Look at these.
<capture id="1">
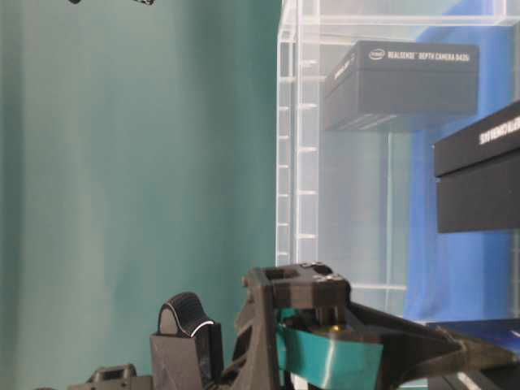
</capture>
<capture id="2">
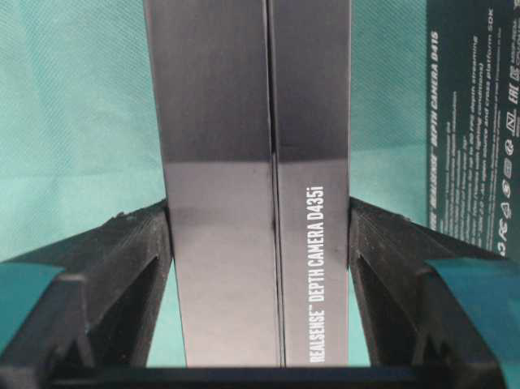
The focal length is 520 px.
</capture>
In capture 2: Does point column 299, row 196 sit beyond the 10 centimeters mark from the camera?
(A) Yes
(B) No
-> (A) Yes
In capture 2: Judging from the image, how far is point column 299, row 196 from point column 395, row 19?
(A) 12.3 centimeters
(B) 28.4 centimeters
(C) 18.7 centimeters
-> (A) 12.3 centimeters
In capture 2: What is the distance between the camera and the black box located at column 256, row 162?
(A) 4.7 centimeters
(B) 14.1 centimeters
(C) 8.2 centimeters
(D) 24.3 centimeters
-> (B) 14.1 centimeters
